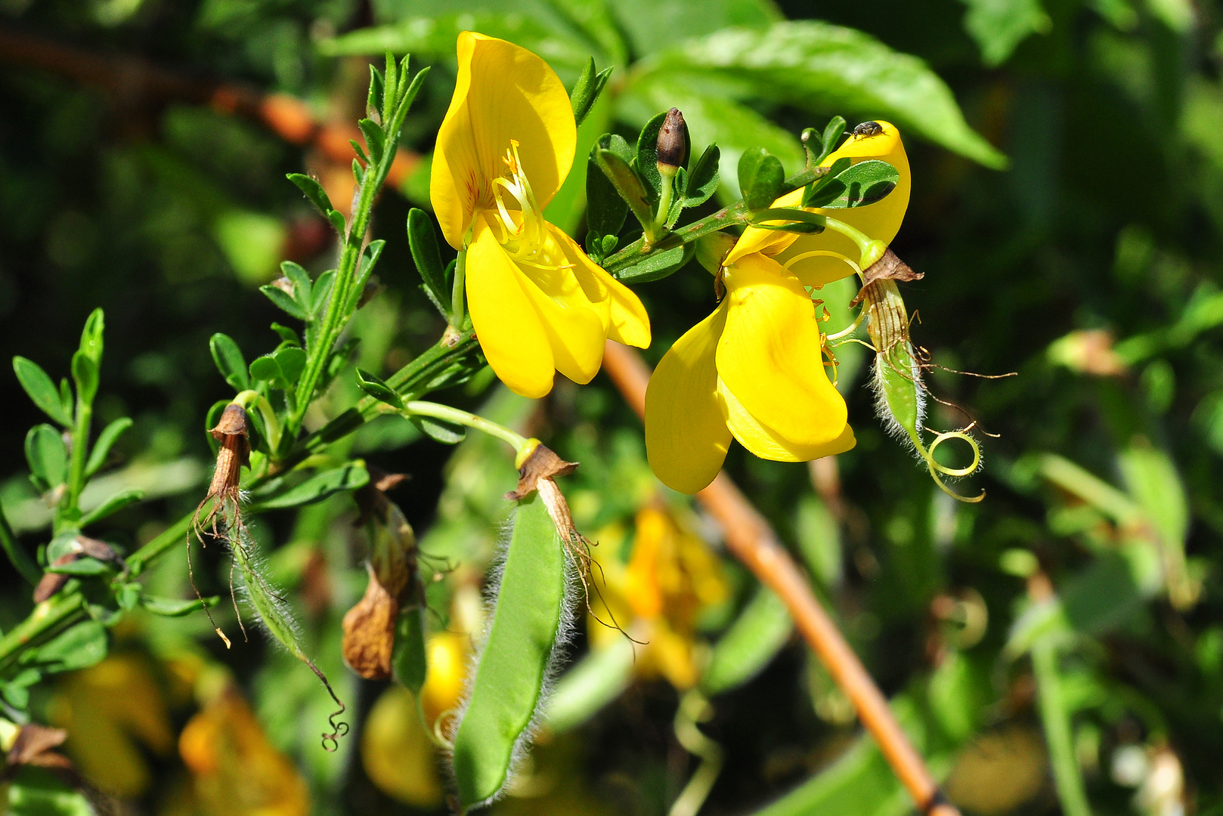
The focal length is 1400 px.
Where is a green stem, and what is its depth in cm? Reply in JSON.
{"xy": [339, 290], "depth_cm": 10.0}
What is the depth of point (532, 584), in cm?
10.1
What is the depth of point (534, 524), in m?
0.10
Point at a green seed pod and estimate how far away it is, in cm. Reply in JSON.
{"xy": [902, 372], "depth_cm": 9.6}
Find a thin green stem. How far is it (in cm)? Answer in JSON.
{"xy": [701, 225], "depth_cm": 9.7}
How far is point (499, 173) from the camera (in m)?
0.10
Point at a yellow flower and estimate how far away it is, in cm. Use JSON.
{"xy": [767, 343], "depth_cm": 9.6}
